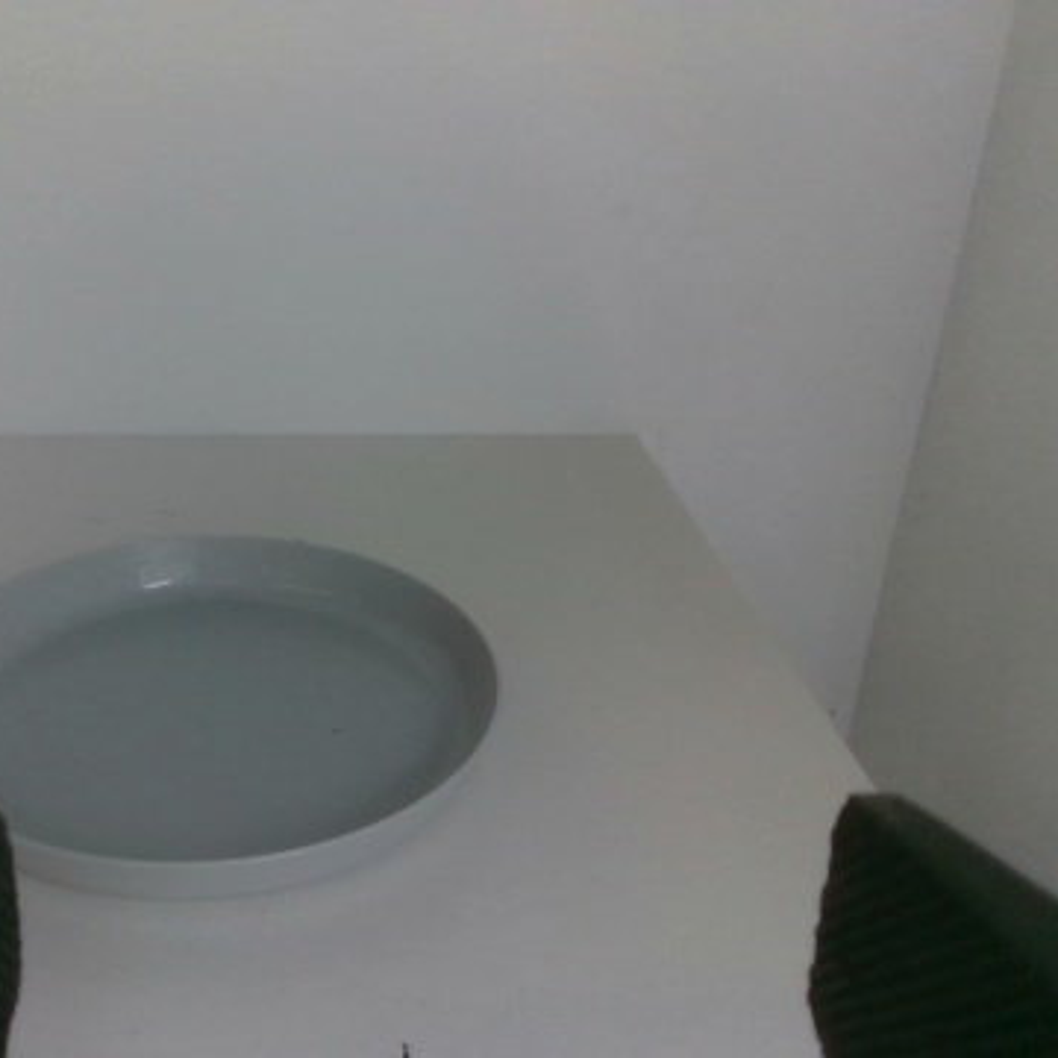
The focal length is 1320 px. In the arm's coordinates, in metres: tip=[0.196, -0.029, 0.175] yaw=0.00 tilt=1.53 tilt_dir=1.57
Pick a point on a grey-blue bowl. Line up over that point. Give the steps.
Grey-blue bowl: at (201, 706)
Going straight down, the gripper lands: below the picture
Offset right in the picture: about -0.058 m
Offset up in the picture: about 0.284 m
Picture right, in the arm's axes = (cos(yaw), sin(yaw)) = (cos(0.00), sin(0.00)) = (1.000, 0.000)
Picture up, in the arm's axes = (-sin(yaw), cos(yaw)) = (0.000, 1.000)
Move = offset right * picture right + offset up * picture up = -0.058 * (1.000, 0.000) + 0.284 * (0.000, 1.000) = (-0.058, 0.284) m
Target = tip + move = (0.196, -0.029) + (-0.058, 0.284) = (0.138, 0.255) m
Distance to move = sqrt((-0.058)^2 + 0.284^2) = 0.290 m
Already lined up (within 0.02 m)? 0.290 >= 0.02, so no
